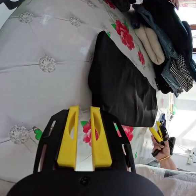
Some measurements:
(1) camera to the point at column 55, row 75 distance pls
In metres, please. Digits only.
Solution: 0.166
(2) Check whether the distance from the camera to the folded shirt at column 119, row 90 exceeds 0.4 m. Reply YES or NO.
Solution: NO.
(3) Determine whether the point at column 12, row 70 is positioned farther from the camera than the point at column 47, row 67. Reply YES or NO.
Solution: NO.
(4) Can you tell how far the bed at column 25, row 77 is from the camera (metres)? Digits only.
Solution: 0.128
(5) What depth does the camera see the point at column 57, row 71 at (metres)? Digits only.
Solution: 0.169
